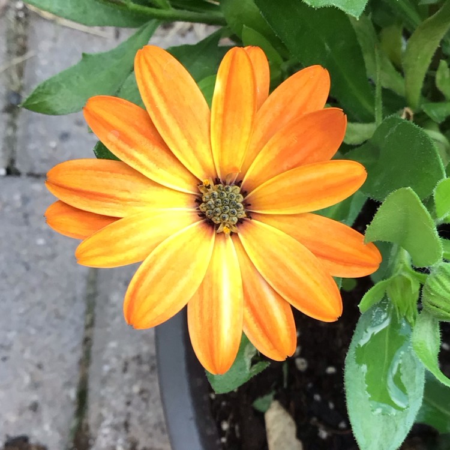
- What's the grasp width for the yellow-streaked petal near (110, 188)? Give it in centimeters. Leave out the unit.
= 1.0
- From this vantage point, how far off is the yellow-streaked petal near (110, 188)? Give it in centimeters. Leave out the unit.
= 15.9
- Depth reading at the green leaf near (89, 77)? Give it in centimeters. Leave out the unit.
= 20.9
